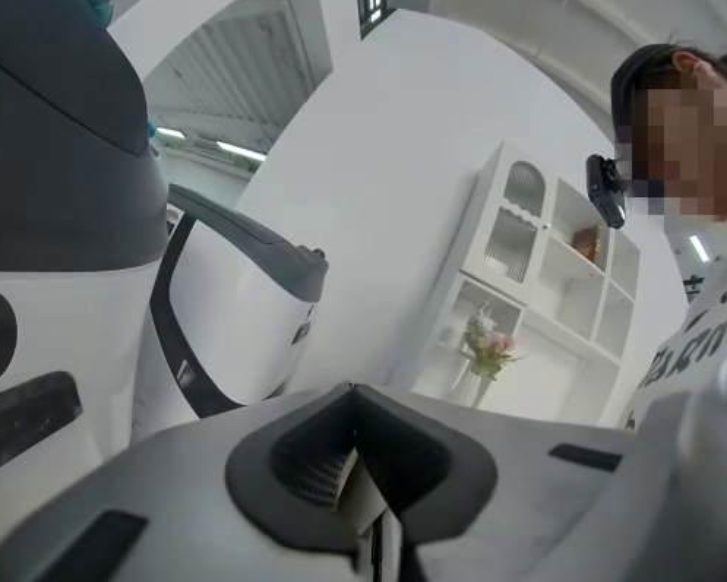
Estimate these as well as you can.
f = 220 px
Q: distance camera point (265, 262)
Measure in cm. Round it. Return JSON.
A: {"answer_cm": 43}
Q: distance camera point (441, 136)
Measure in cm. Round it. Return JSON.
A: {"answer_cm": 104}
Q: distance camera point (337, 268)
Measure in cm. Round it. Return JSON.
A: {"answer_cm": 101}
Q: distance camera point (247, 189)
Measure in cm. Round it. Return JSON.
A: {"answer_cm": 109}
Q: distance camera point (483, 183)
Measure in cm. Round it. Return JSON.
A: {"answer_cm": 86}
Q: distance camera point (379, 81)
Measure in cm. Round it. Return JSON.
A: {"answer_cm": 110}
